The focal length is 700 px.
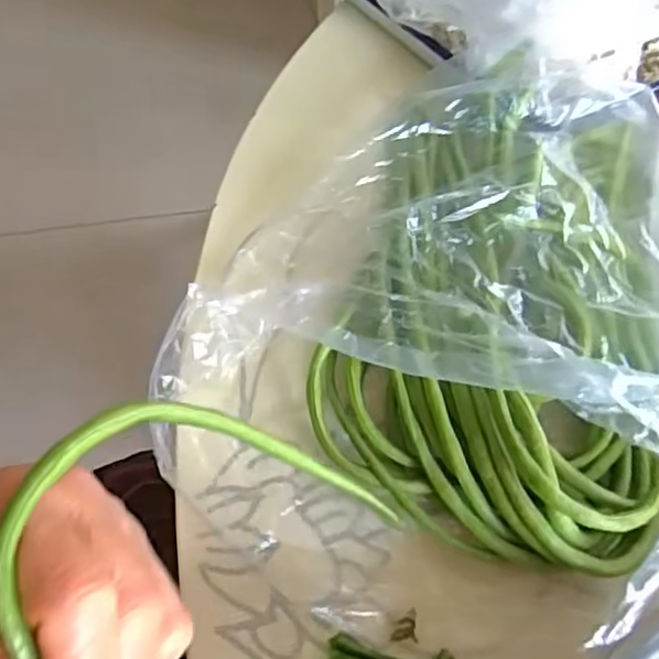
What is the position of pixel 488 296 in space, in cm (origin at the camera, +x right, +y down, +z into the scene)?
(8.2, -1.8, 37.9)

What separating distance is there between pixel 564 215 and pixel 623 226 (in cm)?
3.6

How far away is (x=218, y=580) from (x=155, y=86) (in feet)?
4.740

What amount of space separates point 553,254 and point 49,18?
1.494 m

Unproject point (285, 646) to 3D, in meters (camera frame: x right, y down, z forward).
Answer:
(-0.021, 0.143, 0.321)

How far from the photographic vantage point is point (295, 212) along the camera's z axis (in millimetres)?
443

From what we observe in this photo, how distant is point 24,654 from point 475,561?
9.04 inches

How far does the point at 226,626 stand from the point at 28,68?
1.539 m

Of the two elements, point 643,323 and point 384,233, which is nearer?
point 643,323

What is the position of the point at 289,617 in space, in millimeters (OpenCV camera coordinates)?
(-20, 132, 327)

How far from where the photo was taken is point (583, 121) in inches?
18.08

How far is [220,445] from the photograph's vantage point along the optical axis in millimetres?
365

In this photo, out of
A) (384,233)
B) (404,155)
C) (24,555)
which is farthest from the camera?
(404,155)

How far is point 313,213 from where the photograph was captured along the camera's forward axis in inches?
17.44

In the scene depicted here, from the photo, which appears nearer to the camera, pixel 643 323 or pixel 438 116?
pixel 643 323

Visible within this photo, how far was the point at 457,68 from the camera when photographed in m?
0.500

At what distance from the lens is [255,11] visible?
1617 mm

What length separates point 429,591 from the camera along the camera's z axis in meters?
0.342

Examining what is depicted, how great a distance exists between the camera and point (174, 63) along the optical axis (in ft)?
5.156

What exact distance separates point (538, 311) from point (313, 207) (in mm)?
150

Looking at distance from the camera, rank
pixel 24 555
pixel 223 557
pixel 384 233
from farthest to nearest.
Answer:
pixel 384 233 → pixel 223 557 → pixel 24 555

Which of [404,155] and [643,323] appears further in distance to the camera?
[404,155]

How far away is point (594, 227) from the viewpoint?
16.18 inches
